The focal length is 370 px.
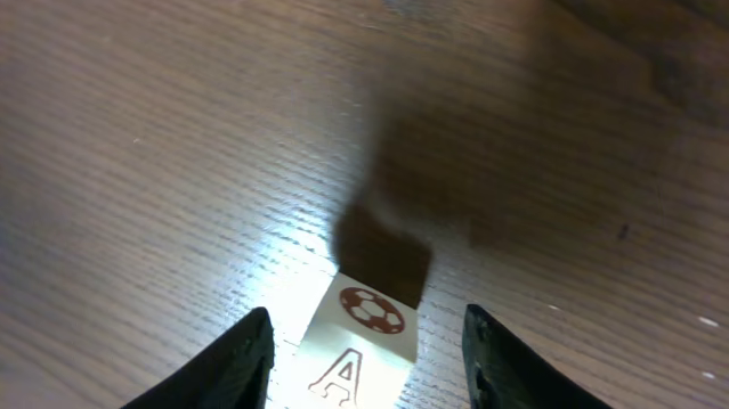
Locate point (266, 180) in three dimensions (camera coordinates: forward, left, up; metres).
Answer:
(0.124, 0.033, 0.008)

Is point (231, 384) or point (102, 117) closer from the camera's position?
point (231, 384)

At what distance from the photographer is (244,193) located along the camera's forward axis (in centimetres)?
12.6

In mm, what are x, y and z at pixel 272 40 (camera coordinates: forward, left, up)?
(116, 29, 52)

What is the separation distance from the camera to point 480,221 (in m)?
0.117

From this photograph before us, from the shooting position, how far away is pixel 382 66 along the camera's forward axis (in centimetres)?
11.3

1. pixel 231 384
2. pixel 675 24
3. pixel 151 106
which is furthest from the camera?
pixel 151 106

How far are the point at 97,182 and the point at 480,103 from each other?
13.6 cm

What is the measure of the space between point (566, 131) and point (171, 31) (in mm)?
128

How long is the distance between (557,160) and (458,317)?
0.059 metres

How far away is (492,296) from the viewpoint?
4.75 inches

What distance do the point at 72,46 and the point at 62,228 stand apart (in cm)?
6.7

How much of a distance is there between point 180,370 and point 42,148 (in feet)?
0.401

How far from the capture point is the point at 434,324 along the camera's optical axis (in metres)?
0.125

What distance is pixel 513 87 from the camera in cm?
10.9

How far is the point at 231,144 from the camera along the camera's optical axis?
0.124 meters

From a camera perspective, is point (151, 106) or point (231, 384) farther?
point (151, 106)

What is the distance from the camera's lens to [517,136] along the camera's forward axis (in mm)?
111

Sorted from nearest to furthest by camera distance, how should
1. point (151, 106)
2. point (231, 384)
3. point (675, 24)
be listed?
1. point (231, 384)
2. point (675, 24)
3. point (151, 106)

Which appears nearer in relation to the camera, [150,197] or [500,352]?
[500,352]

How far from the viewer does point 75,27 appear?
124 mm

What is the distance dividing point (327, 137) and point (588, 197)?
3.22 inches

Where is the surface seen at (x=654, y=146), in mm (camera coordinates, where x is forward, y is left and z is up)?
(107, -84, 17)
